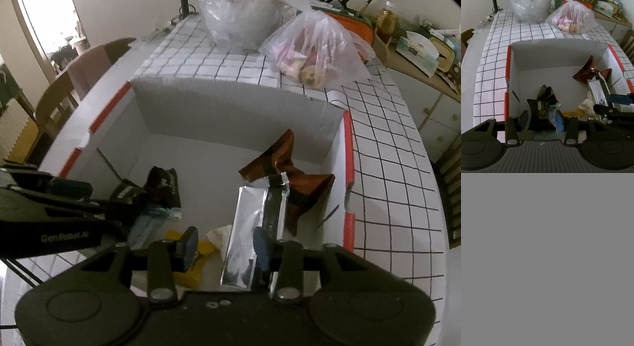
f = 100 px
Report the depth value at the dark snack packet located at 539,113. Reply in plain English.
The camera is 7.4 in from the dark snack packet located at 539,113.
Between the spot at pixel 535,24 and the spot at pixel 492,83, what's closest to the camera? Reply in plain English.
Pretty sure it's the spot at pixel 492,83.
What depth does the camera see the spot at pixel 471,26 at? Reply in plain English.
21.7 in.
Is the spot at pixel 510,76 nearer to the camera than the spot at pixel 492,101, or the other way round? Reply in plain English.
Should be the spot at pixel 510,76.
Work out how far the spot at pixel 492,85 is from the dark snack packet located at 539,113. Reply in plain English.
Around 7.1 in.
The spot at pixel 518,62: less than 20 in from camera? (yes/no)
Yes
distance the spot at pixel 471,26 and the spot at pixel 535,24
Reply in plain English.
Straight line: 25.4 in.
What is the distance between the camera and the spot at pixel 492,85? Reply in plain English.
Its depth is about 10.6 in.
